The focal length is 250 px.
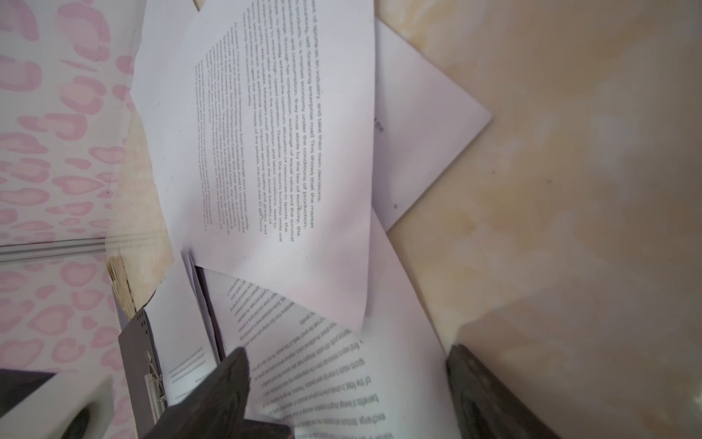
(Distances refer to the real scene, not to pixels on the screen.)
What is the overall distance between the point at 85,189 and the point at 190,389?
542mm

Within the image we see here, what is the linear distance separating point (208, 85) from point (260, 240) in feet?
0.463

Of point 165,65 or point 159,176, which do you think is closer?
point 165,65

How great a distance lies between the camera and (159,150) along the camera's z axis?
311 millimetres

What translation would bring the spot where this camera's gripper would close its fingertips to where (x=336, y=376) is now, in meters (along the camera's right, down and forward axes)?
(-0.006, 0.032, 0.045)

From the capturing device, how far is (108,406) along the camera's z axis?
0.112m

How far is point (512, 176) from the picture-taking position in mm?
81

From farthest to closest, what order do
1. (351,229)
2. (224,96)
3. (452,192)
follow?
(224,96) > (351,229) > (452,192)

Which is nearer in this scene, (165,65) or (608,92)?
(608,92)

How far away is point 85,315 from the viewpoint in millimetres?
672

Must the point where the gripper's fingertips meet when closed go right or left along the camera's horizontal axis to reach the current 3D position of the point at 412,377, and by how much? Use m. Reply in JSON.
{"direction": "right", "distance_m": 0.029}

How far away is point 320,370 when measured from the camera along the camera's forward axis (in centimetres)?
14.7

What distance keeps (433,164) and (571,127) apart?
0.040 m

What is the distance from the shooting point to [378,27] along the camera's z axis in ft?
0.350

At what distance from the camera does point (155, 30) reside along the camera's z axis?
0.958 feet

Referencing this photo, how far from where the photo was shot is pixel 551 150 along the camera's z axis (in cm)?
7.4

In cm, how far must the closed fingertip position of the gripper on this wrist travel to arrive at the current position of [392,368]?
3.3

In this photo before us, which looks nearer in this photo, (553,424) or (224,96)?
(553,424)

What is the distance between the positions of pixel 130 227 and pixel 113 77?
0.242 m

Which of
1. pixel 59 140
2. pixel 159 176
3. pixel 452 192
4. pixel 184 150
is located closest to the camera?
pixel 452 192

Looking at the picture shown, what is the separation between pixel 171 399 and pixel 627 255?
470 mm

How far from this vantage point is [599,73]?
6.7 centimetres

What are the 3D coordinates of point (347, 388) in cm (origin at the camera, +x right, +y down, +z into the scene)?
(-0.1, 8.6, 13.4)

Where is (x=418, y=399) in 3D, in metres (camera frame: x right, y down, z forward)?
(0.030, 0.074, 0.108)

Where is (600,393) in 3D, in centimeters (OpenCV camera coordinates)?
(7.3, 4.7, 7.1)

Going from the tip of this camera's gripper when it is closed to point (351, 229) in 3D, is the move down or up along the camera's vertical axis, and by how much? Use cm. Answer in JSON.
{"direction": "up", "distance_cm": 4.6}

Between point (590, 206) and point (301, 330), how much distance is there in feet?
0.485
